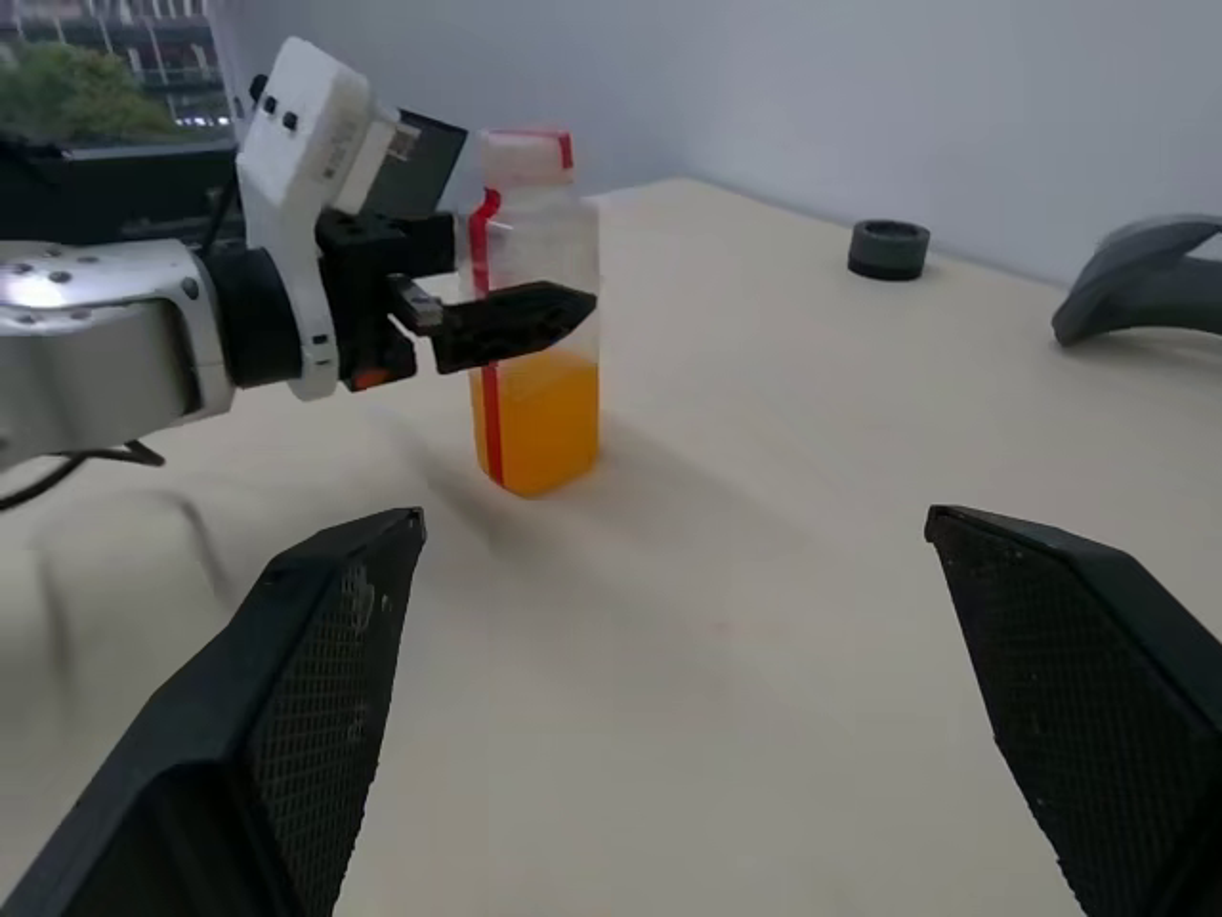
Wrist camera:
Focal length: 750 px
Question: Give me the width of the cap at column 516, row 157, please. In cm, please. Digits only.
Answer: 2.3

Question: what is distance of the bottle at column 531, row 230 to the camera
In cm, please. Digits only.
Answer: 31.9

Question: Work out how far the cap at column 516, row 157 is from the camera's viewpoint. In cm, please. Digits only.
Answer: 30.8

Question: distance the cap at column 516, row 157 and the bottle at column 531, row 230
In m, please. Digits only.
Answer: 0.030

